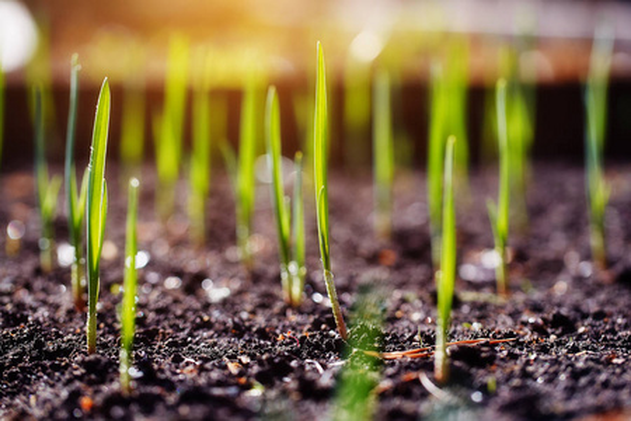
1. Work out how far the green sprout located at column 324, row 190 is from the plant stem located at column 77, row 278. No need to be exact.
approximately 10 cm
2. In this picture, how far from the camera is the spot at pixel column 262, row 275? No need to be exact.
approximately 39 cm
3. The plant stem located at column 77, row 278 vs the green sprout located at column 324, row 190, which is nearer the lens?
the green sprout
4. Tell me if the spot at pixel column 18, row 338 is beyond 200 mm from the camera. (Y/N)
Y
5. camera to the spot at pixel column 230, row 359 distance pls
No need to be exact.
approximately 30 cm
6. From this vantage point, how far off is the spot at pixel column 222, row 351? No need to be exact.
approximately 31 cm
